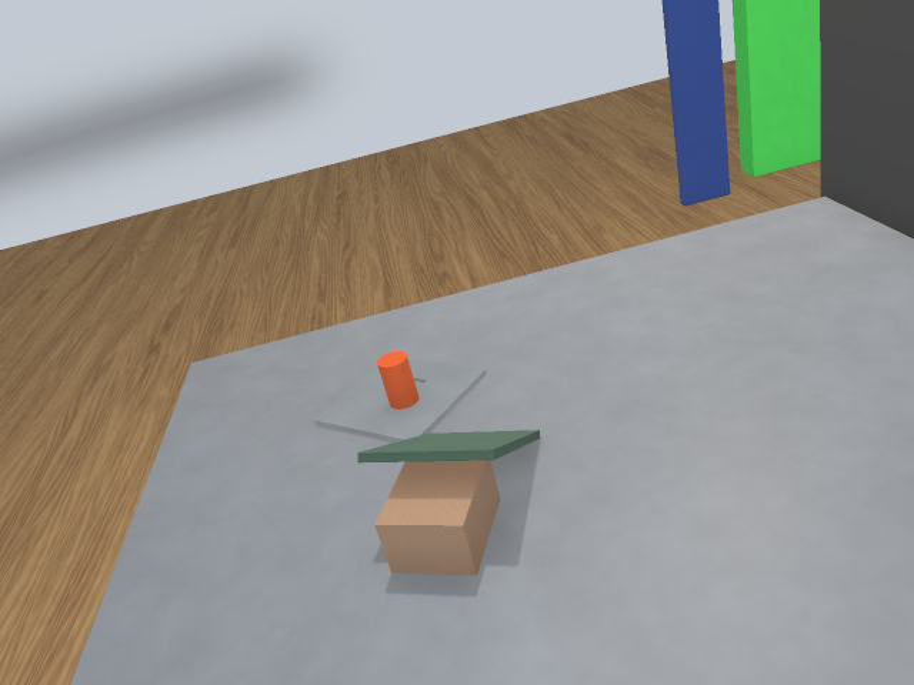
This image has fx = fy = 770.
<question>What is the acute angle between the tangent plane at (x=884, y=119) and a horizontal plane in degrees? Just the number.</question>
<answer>90</answer>
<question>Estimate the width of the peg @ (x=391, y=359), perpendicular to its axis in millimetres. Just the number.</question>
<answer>38</answer>
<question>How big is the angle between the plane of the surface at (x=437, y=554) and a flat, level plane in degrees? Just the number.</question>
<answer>90</answer>
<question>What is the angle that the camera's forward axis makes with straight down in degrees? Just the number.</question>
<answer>63</answer>
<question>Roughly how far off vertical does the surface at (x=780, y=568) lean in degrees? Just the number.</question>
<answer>90</answer>
